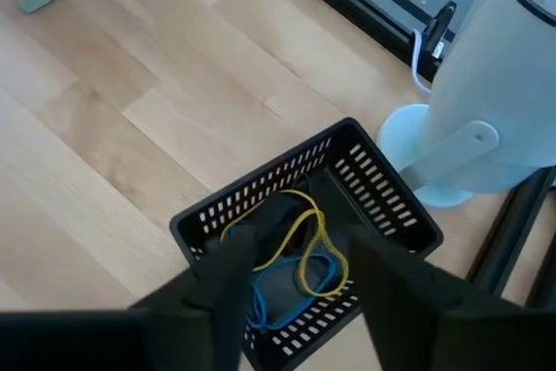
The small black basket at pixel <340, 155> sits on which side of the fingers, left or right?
Right, I think.
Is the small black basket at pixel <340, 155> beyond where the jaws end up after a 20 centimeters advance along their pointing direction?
no
